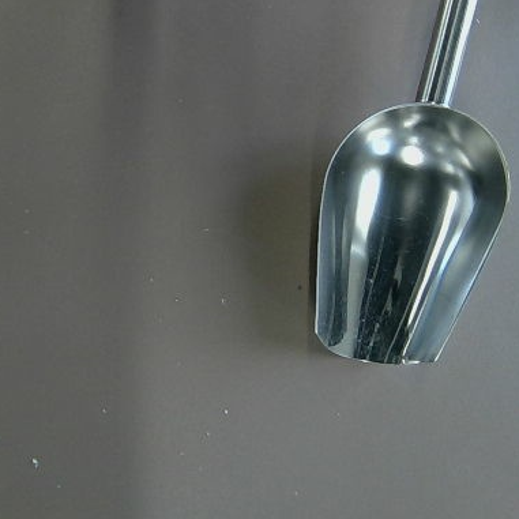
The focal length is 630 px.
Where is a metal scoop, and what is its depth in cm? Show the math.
Location: (416, 184)
Edge pixels: (367, 120), (507, 182)
Apparent size = √((507 − 367)² + (182 − 120)²) = 153 px
Physical size ≈ 7.9 cm
Distance from the camera = focal length × physical size / apparent size = 630 × 7.9 / 153 = 32.5 cm
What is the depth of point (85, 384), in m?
0.364
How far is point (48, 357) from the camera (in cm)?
36.4
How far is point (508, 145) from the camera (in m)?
0.372
